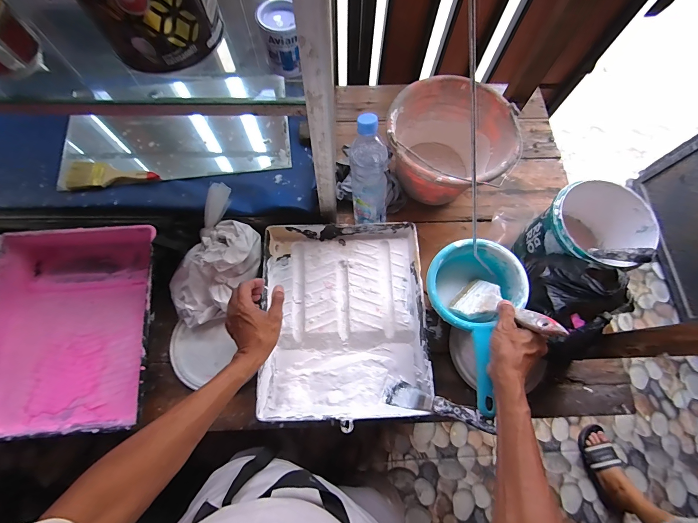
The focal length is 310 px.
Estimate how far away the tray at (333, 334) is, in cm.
58.5
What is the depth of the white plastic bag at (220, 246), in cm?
57.9
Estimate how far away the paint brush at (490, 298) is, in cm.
46.5
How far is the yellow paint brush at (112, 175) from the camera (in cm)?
65.3
